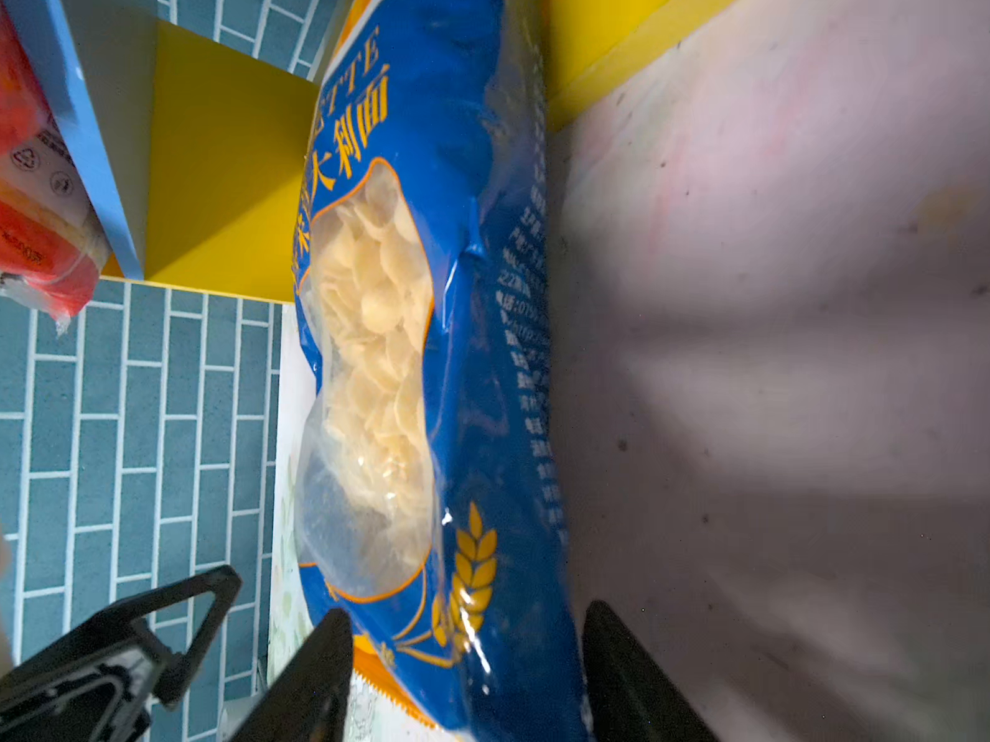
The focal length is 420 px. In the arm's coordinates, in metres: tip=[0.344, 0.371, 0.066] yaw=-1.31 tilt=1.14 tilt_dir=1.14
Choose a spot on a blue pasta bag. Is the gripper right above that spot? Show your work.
Blue pasta bag: at (431, 364)
Where the gripper would land: (454, 624)
Gap right in the image ≈ 0.006 m (measured parallel to the ground, though from here the point appears left of the landing spot)
Gap up in the image ≈ 0.053 m
Image right, in the arm's axes = (cos(yaw), sin(yaw)) = (cos(-1.31), sin(-1.31)) = (0.258, -0.966)
Image up, in the arm's axes = (-sin(yaw), cos(yaw)) = (0.966, 0.258)
Move = gap right · image right + gap up · image up = 0.006 · (0.258, -0.966) + 0.053 · (0.966, 0.258) = (0.053, 0.008) m
New position = tip + move = (0.344, 0.371) + (0.053, 0.008) = (0.397, 0.379) m
Distance to move = √(0.053² + 0.008²) = 0.054 m
Lined up (within 0.02 m)? 0.054 ≥ 0.02, so no
